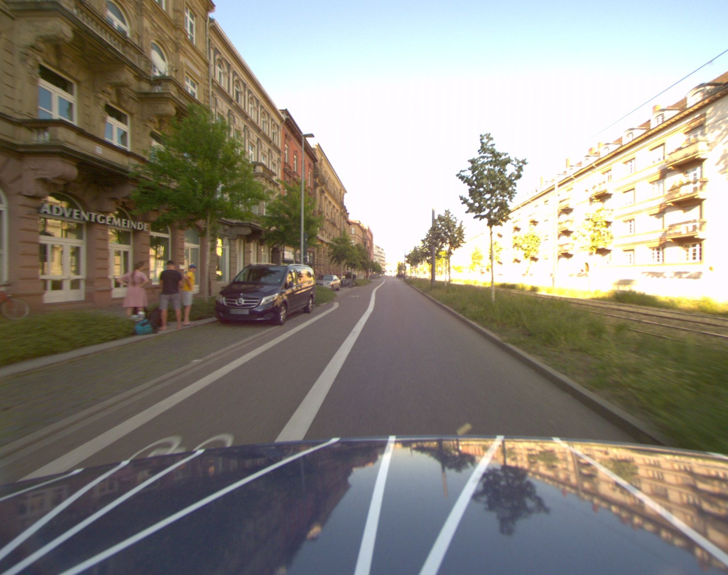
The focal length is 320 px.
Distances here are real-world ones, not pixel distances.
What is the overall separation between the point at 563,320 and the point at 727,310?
867 cm

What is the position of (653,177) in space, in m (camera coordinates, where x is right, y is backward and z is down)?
(27.65, -27.56, -10.41)

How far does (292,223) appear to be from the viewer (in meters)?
21.1

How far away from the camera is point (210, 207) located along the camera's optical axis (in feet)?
36.7

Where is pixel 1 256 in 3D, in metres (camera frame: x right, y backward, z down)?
(-10.41, -10.28, -0.92)

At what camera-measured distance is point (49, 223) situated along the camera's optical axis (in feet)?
39.5

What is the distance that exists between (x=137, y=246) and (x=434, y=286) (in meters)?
16.8

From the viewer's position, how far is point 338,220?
60922 millimetres

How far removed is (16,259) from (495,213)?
14.7 meters

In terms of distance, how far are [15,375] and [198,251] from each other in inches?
585

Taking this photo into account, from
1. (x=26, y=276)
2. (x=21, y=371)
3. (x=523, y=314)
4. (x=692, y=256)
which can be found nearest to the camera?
(x=21, y=371)

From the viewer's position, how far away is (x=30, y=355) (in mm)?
5808

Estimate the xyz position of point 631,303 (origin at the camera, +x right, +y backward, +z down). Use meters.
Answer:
(13.14, -14.49, 0.81)

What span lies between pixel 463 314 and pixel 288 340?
5.59 meters

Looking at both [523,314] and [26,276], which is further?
[26,276]

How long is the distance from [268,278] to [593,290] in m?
20.2

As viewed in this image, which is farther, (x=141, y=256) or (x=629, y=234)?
(x=629, y=234)

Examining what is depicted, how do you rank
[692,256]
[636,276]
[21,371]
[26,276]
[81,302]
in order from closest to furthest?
[21,371] → [26,276] → [81,302] → [636,276] → [692,256]

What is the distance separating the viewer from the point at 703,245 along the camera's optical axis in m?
23.0

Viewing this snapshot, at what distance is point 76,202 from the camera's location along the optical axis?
12.1 m

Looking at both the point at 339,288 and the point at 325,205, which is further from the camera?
the point at 325,205

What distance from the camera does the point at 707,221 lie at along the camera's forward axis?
22.4 m

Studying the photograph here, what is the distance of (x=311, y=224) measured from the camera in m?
20.6
